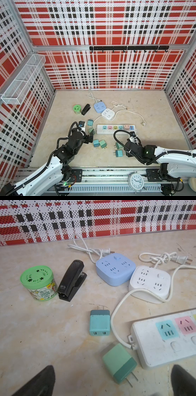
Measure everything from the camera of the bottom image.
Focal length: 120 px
What lateral offset do the fingertips have to make up to be aligned with the green plug seen at (119, 363), in centimetres?
-> right 1.2 cm
How far forward is the green plug seen at (119, 363), measured from the fingertips along where the gripper points?
(1) 3.6 cm (2) 1.9 cm (3) 13.9 cm (4) 7.1 cm
-> (4) 7.1 cm
